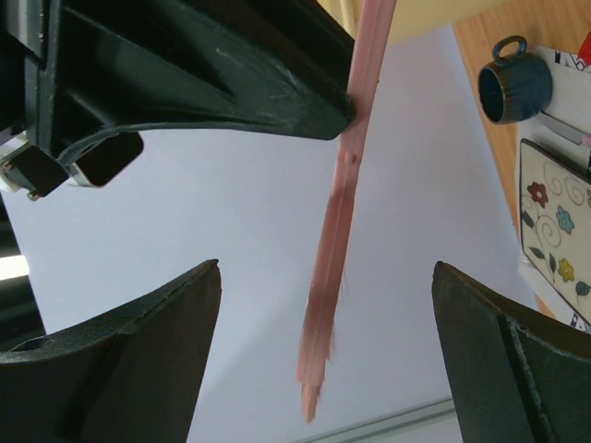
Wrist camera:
**Question:** What depth would a depth sensor at the camera report for the spot at pixel (72, 186)? I need it in cm. Roughly is fine. Write numbers in words.
**Answer:** eighty centimetres

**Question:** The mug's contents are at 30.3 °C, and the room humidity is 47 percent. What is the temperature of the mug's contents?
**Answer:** The mug's contents are at 30.3 °C.

**Question:** Not the pixel distance, the real one: how far is the spot at pixel (248, 415) from the blue cup @ (512, 88)? I need it in cm. Roughly is fine. Write numbers in words.
**Answer:** seventy-two centimetres

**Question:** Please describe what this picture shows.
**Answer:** A black gripper is seen up close with a long, thin pink object against a pale surface, while a dark mug and a white item decorated with flowers sit on a wooden surface at the right.

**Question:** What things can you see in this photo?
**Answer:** There is a long pink strip, a dark mug, a flower-patterned item, and black gripper parts on and around a white and wooden surface.

**Question:** Which is the far one, the spot at pixel (245, 258) or the blue cup @ (512, 88)?
**Answer:** the spot at pixel (245, 258)

**Question:** I need to know if the spot at pixel (248, 415) is closer than 40 centimetres to the camera. Reply YES or NO.
**Answer:** NO

